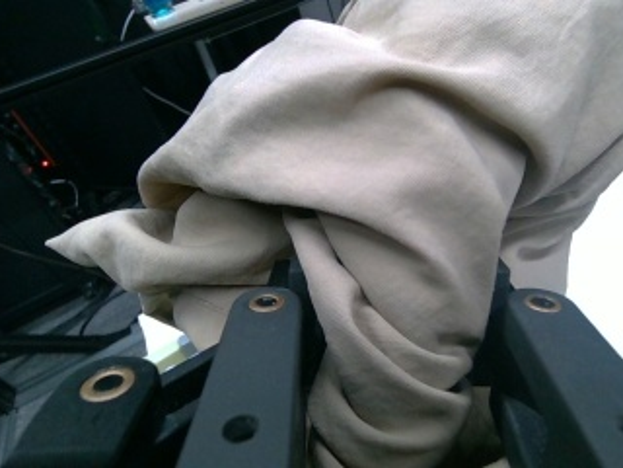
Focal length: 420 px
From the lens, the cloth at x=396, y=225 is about 2.8 in away.
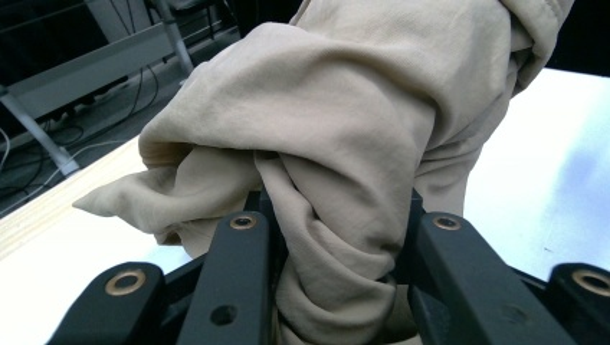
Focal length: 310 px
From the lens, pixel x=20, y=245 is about 12.5 in away.
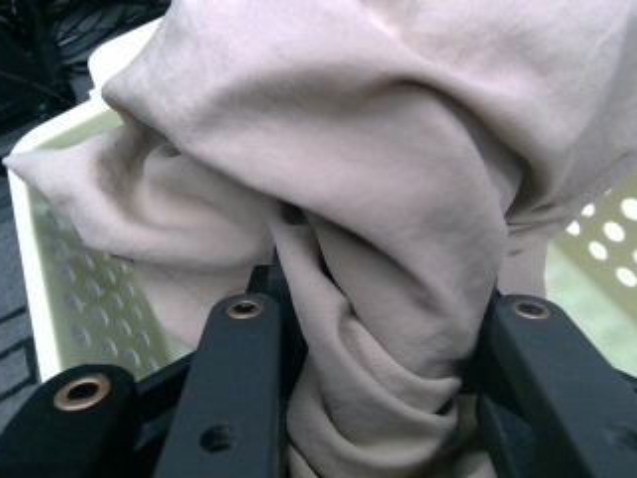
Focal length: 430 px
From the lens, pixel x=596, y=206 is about 6.8 in away.
